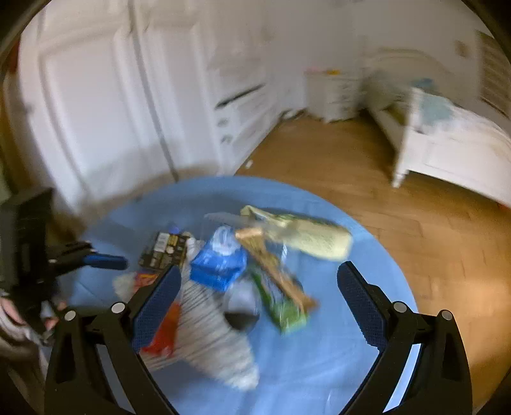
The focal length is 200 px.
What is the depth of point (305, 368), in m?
0.141
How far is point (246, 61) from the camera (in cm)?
115.3
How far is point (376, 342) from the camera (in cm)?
5.6
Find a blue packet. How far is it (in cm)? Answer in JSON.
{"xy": [219, 267], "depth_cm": 20.5}
